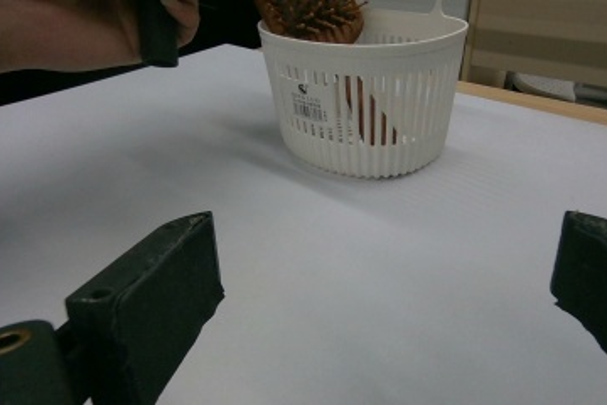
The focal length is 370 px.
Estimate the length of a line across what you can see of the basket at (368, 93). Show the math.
Actual size ≈ 14.1 cm
Opposite edges: (275, 106), (456, 79)
Size in pixels = sqrt((456 - 275)^2 + (106 - 79)^2) = 183 px
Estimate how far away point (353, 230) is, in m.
0.24
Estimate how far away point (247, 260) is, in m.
0.22
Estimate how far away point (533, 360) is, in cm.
16.6
